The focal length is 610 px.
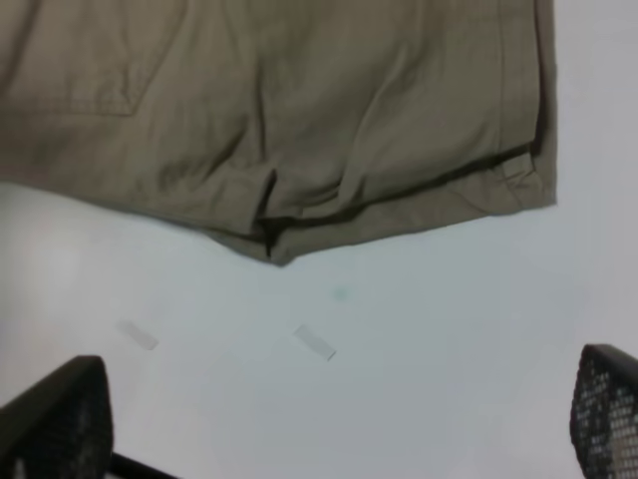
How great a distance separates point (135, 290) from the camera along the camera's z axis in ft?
1.417

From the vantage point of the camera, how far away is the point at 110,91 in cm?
42.1

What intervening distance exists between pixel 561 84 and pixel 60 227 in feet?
1.203

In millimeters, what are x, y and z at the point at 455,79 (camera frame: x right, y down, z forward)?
(91, -109, 415)

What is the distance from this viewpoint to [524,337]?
1.365ft

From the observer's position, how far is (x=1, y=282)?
0.437 metres

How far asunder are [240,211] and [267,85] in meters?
0.090

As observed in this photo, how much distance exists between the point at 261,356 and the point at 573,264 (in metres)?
0.223

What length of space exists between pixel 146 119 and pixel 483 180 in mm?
234

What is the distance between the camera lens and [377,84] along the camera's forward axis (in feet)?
1.368

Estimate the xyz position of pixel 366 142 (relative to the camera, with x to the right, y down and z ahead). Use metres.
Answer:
(0.031, -0.066, 0.412)

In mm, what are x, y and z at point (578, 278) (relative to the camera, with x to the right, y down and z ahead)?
(175, 26, 417)

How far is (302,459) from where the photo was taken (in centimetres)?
41.8

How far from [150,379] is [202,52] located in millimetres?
229

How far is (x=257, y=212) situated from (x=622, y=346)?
0.855 feet

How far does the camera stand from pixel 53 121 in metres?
0.415

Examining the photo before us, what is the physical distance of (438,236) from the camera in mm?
423

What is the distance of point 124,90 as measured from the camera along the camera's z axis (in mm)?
421
